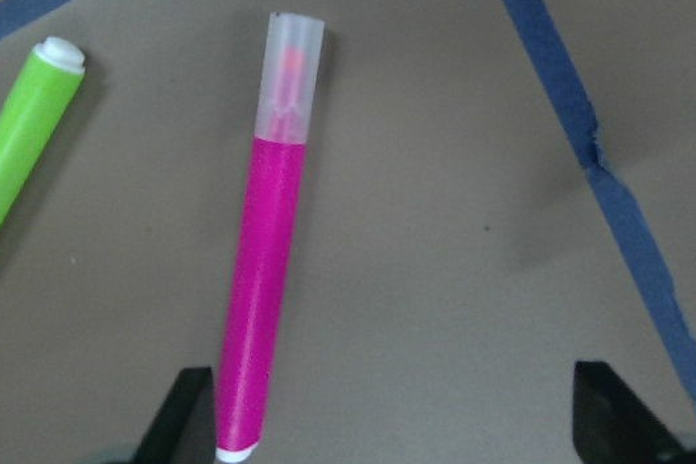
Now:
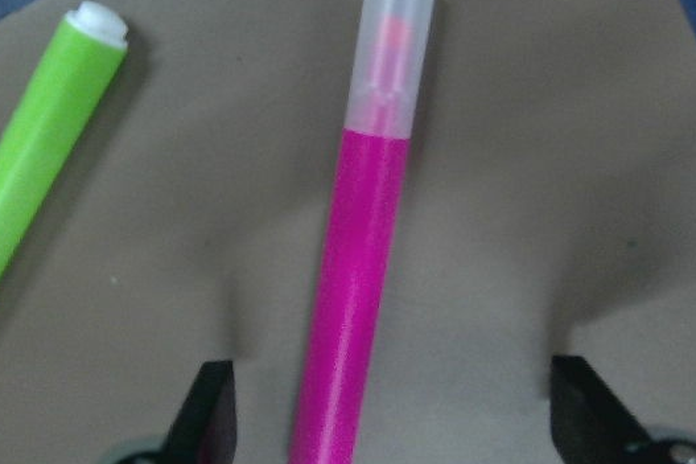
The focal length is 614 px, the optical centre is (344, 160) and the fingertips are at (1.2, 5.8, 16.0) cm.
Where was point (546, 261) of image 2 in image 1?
[419, 242]
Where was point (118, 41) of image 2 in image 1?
[76, 68]
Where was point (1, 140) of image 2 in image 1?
out of view
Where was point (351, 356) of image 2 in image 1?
[260, 321]
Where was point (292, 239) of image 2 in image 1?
[216, 225]
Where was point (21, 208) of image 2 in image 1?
out of view
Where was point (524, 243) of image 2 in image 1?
[401, 228]
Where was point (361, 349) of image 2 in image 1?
[269, 315]
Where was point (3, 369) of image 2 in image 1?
out of view
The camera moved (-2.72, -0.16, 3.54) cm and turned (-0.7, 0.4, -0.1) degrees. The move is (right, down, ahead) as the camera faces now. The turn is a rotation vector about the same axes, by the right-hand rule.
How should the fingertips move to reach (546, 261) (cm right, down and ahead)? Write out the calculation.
In image 1: (419, 242)
Lens distortion: small
With the camera's turn undone = (419, 242) rotated by (0.7, -0.4, 0.1) degrees = (414, 234)
Disparity in x = 414 - 546 = -132 px
Pixels from centre = 414 - 344 = 70 px
Depth = (focal length × move right - pixels from centre × move ahead) / disparity = (614 × (-2.72) - 70 × 3.54) / (-132) = (-1670.08 - 247.8) / (-132) = -1917.88 / (-132) = 14.5 cm
Right of the camera = (x - centre x) × depth / focal length = (546 - 344) × 14.5 / 614 = 4.8 cm
Down from the camera = (y - centre y) × depth / focal length = (261 - 160) × 14.5 / 614 = 2.4 cm
From the fingertips = (right, down, depth) - fingertips = (4.8, 2.4, 14.5) - (1.2, 5.8, 16.0) = (3.6, -3.4, -1.5) cm
Between the fingers? no
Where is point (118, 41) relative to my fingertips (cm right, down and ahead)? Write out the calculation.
In image 1: (76, 68)
Lens distortion: small
With the camera's turn undone = (76, 68) rotated by (0.7, -0.4, 0.1) degrees = (71, 60)
Disparity in x = 71 - 118 = -47 px
Pixels from centre = 71 - 344 = -273 px
Depth = (focal length × move right - pixels from centre × move ahead) / disparity = (614 × (-2.72) - (-273) × 3.54) / (-47) = (-1670.08 - (-966.42)) / (-47) = -703.66 / (-47) = 15.0 cm
Right of the camera = (x - centre x) × depth / focal length = (118 - 344) × 15.0 / 614 = -5.5 cm
Down from the camera = (y - centre y) × depth / focal length = (41 - 160) × 15.0 / 614 = -2.9 cm
From the fingertips = (right, down, depth) - fingertips = (-5.5, -2.9, 15.0) - (1.2, 5.8, 16.0) = (-6.7, -8.7, -1.0) cm
Between the fingers? no
